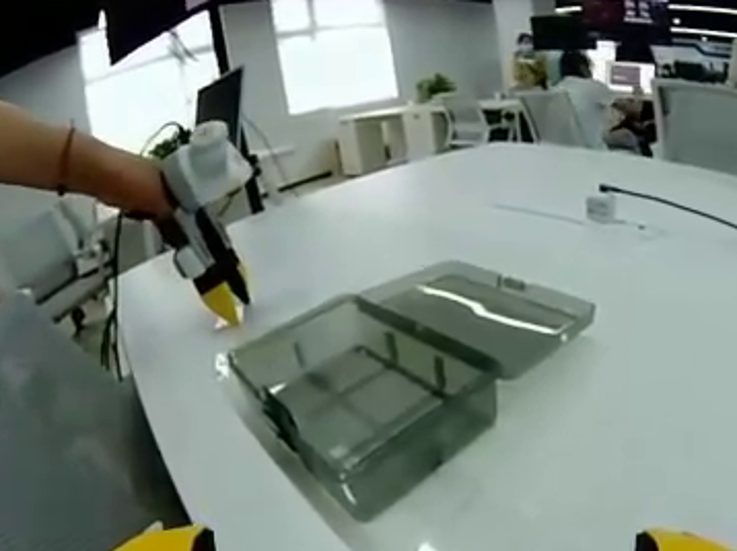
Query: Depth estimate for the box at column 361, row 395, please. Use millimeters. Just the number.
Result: 310
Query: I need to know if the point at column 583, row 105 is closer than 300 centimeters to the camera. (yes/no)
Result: yes
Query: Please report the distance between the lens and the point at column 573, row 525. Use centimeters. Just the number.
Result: 17.5
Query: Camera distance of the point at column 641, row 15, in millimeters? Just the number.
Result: 1990
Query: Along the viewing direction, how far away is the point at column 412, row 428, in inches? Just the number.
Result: 8.1
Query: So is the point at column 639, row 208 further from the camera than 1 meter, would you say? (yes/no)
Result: no
